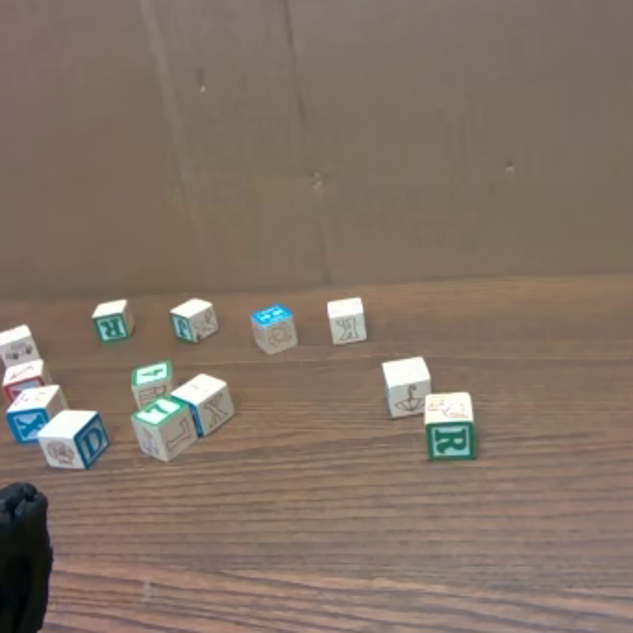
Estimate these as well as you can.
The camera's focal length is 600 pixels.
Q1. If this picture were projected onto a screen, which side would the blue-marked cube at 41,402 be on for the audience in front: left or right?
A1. left

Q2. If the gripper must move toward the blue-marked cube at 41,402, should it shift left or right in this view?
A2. left

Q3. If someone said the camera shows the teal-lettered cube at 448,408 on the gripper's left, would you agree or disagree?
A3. disagree

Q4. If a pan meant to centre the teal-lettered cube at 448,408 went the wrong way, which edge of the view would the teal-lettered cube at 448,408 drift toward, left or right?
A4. right

